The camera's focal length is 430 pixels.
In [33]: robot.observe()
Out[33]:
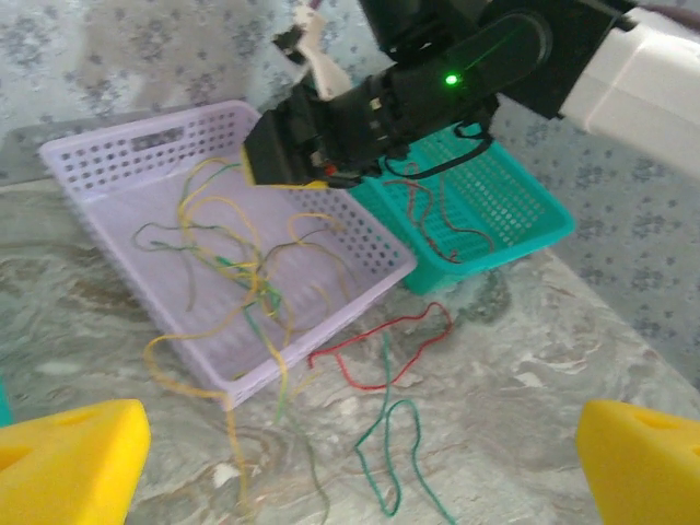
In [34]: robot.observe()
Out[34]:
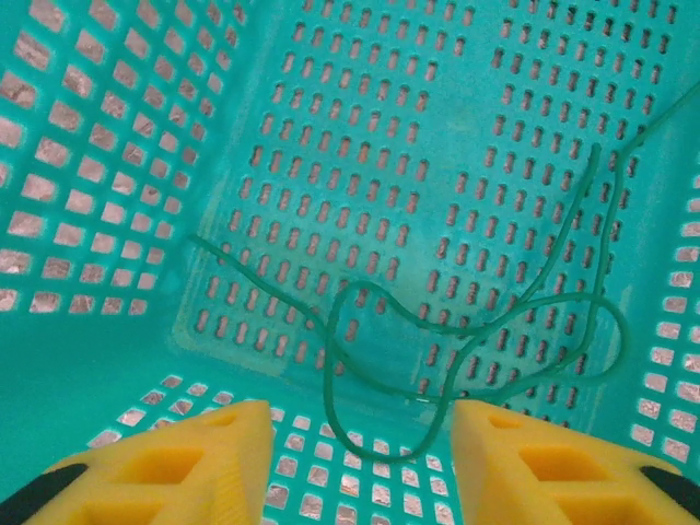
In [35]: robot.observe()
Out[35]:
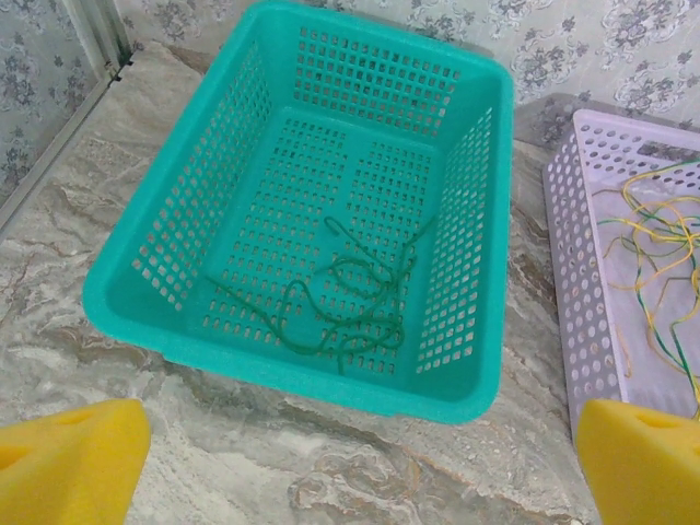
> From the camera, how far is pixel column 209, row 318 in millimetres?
362 mm
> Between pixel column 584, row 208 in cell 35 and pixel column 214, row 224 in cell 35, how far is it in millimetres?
342 mm
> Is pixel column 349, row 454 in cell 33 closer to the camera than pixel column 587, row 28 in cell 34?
no
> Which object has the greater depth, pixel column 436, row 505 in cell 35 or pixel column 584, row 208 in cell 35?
pixel column 584, row 208 in cell 35
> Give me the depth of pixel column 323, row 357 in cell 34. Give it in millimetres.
182 mm
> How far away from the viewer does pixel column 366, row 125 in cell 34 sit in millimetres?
191 mm
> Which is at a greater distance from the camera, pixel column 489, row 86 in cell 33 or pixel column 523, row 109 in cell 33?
pixel column 523, row 109 in cell 33
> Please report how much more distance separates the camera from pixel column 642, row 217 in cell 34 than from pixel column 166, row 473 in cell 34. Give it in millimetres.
114 mm
